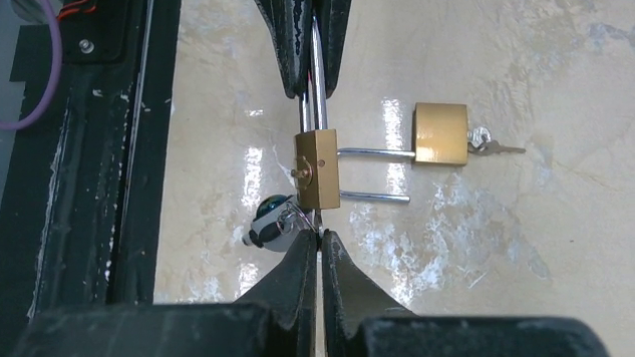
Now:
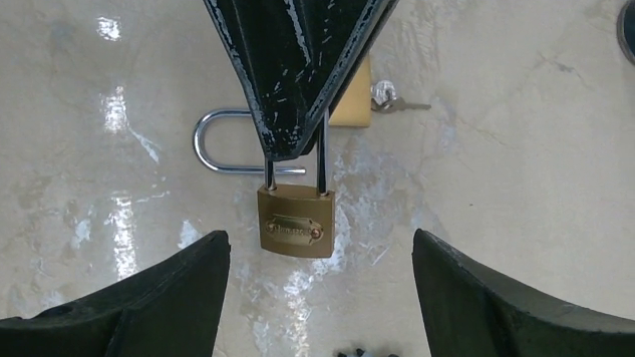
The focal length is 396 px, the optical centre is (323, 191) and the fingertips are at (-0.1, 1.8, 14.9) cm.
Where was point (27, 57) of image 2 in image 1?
[219, 114]
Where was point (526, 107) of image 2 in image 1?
[628, 153]
